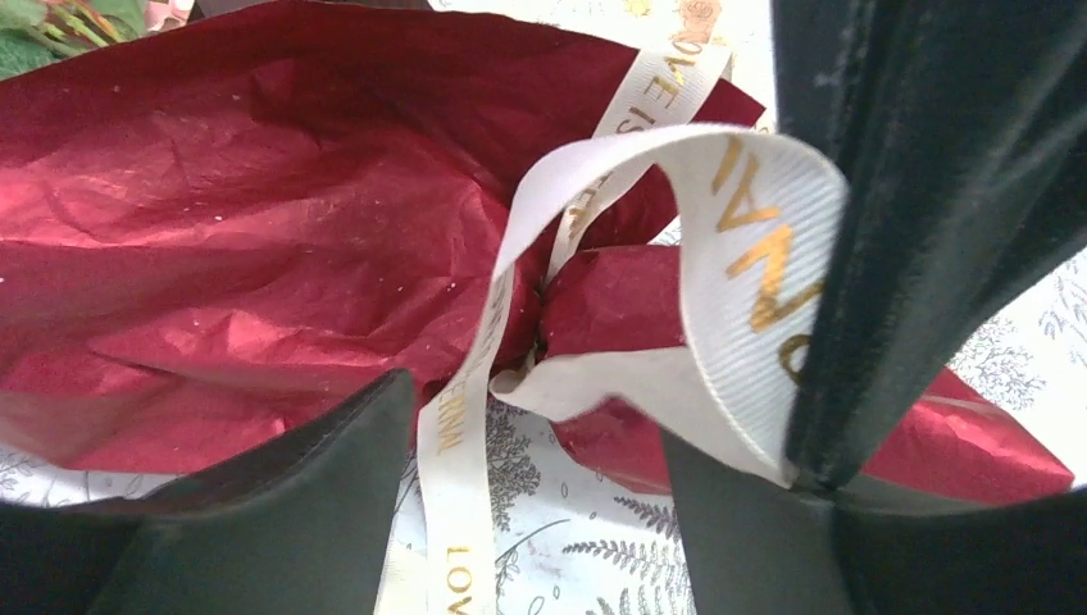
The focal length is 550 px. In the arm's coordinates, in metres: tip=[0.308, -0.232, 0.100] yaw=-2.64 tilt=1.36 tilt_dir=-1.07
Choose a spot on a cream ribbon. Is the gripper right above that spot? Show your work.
Cream ribbon: pixel (724, 218)
Going straight down, the gripper lands at: (545, 459)
Gap right in the image ≈ 0.026 m
Gap up in the image ≈ -0.013 m (measured in the arm's xy plane; from this camera angle, the point appears above the landing spot)
Image right, in the arm's axes = (cos(yaw), sin(yaw)) = (cos(-2.64), sin(-2.64)) = (-0.877, -0.481)
Image up, in the arm's axes = (-sin(yaw), cos(yaw)) = (0.481, -0.877)
Move = gap right × image right + gap up × image up = 0.026 × (-0.877, -0.481) + (-0.013) × (0.481, -0.877) = (-0.029, -0.001) m
Goal = tip + move = (0.308, -0.232) + (-0.029, -0.001) = (0.279, -0.233) m
Distance to move = √((-0.029)² + (-0.001)²) = 0.029 m
Lined up (within 0.02 m)? 0.029 ≥ 0.02, so no
